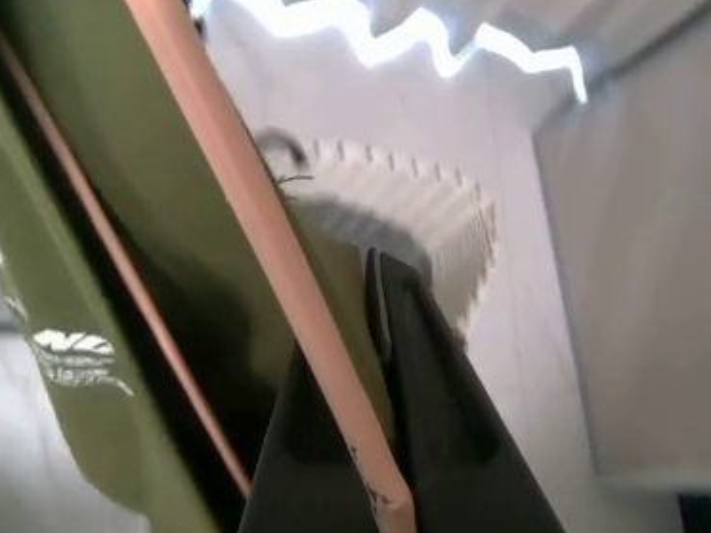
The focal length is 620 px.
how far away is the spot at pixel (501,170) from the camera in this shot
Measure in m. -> 1.50
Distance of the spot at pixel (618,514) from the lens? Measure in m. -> 1.31
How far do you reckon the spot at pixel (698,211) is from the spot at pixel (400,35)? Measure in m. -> 0.76
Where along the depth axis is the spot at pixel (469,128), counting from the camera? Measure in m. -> 1.51
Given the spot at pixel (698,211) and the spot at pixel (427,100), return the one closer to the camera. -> spot at pixel (698,211)
